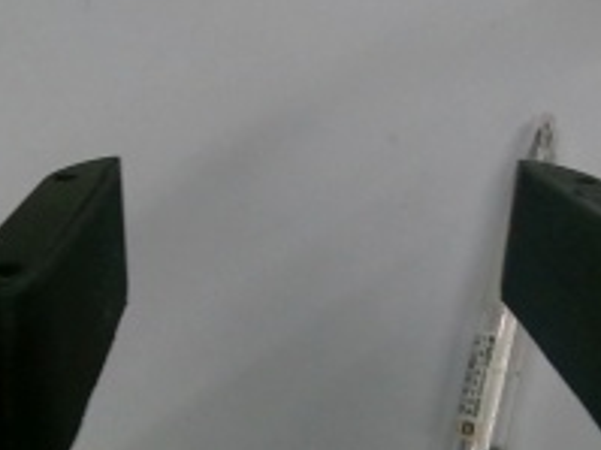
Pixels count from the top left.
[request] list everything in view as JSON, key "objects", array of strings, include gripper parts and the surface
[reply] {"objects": ["left gripper finger", "right gripper finger", "pen", "light grey surface"]}
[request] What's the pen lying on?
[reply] the light grey surface
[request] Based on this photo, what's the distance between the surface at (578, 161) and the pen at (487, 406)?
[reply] About 70 mm
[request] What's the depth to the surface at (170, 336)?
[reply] About 168 mm
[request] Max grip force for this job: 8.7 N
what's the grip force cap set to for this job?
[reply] 8.7 N
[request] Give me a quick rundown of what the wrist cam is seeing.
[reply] The camera looks down at a plain light grey surface, with the two dark gripper fingers at the left and right edges. A slim, clear or silvery pen lies on the right side, partly hidden behind the right finger. The rest of the surface looks empty, and the image is a bit blurry.
